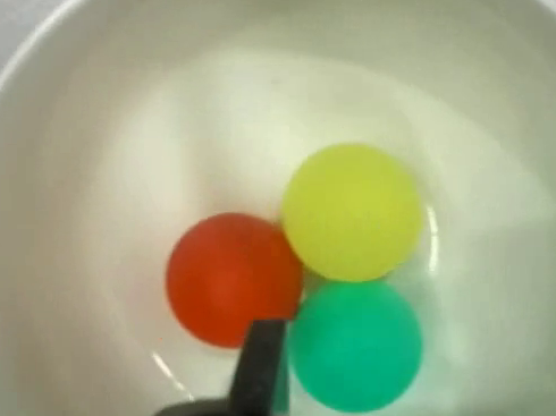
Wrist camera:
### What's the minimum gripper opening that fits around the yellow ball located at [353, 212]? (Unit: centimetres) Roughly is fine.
around 4 cm

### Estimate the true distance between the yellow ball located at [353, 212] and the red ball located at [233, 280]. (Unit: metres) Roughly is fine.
around 0.04 m

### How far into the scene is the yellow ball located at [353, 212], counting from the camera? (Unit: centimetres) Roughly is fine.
around 23 cm

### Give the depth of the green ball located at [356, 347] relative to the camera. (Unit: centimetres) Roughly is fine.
around 24 cm

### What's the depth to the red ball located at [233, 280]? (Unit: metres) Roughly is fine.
around 0.23 m

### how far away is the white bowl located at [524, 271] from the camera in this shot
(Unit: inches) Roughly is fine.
around 10 in

